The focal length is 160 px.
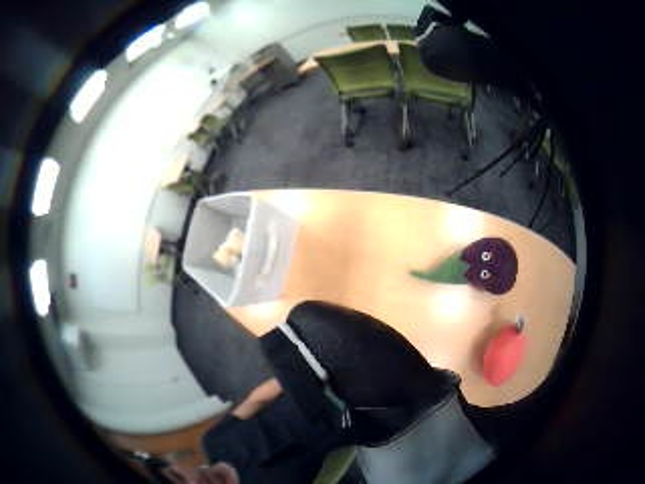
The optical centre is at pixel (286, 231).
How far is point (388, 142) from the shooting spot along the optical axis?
42.06 inches

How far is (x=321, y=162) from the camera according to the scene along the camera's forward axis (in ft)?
4.593

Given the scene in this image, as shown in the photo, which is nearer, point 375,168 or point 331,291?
point 331,291

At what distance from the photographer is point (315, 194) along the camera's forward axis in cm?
43.4

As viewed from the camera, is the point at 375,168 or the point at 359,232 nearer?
the point at 359,232

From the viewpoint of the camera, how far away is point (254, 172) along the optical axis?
6.310ft

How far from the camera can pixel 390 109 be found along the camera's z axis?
109.6cm

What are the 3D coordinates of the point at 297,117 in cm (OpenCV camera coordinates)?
(14.1, -151.9, 178.6)

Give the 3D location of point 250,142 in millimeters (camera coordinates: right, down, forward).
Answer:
(-561, -1413, 2214)

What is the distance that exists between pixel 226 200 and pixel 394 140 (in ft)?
4.706

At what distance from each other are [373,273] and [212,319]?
85.25 inches

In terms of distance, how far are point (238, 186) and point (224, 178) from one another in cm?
50.4

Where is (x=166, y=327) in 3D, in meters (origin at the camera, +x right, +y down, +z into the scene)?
(-2.529, 2.024, 2.392)

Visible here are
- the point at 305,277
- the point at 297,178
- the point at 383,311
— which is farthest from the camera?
the point at 297,178

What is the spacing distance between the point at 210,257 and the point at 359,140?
4.931ft

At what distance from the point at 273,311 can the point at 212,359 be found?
222.8 centimetres

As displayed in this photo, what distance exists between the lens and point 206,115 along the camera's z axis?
2.107 metres

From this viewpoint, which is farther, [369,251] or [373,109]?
[373,109]

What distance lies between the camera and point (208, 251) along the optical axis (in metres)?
0.537

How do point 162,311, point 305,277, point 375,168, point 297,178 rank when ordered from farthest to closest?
point 162,311 → point 297,178 → point 375,168 → point 305,277

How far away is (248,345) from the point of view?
1385mm

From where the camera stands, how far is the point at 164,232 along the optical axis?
7.873 ft

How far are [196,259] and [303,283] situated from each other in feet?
1.277
